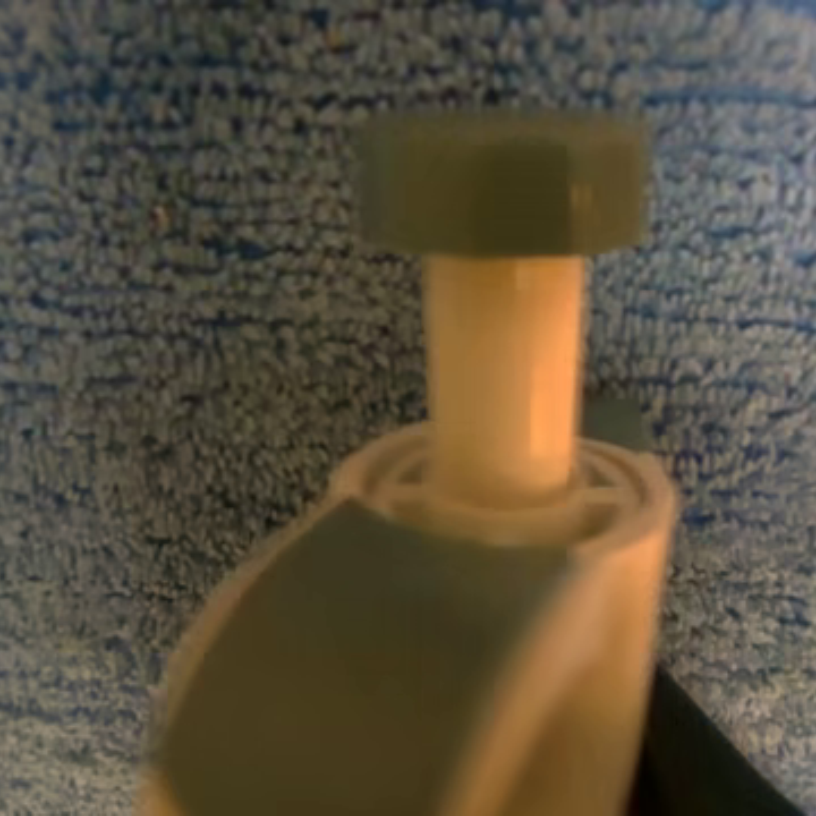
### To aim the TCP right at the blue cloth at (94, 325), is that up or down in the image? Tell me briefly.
Needs to go up.

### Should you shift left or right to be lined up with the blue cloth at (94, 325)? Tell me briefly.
Left.

